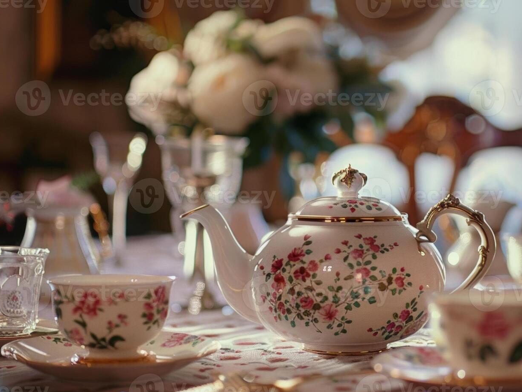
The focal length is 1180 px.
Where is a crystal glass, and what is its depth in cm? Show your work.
Position in the image: (196, 189)
Edges: (196, 312), (202, 138)
Apparent size = sqrt((202 - 196)**2 + (312 - 138)**2) = 174 px
Actual size ~ 19.1 cm
Distance from the camera = focal length * actual size / apparent size = 1180 * 19.1 / 174 = 129.5 cm
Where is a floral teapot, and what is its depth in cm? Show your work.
Position in the image: (340, 269)
Edges: (219, 278), (492, 258)
Apparent size = sqrt((492 - 219)**2 + (278 - 258)**2) = 274 px
Actual size ~ 22.7 cm
Distance from the camera = focal length * actual size / apparent size = 1180 * 22.7 / 274 = 97.8 cm
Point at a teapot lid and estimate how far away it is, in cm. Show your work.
Position in the image: (347, 203)
Edges: (289, 215), (394, 206)
Apparent size = sqrt((394 - 289)**2 + (215 - 206)**2) = 105 px
Actual size ~ 8.9 cm
Distance from the camera = focal length * actual size / apparent size = 1180 * 8.9 / 105 = 100.0 cm
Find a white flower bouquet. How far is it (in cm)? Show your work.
Position in the image: (256, 86)
Edges: (131, 82), (389, 91)
Apparent size = sqrt((389 - 131)**2 + (91 - 82)**2) = 258 px
Actual size ~ 33.7 cm
Distance from the camera = focal length * actual size / apparent size = 1180 * 33.7 / 258 = 154.1 cm
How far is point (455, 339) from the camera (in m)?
0.820
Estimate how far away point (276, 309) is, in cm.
97.4
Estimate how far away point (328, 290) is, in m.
0.958
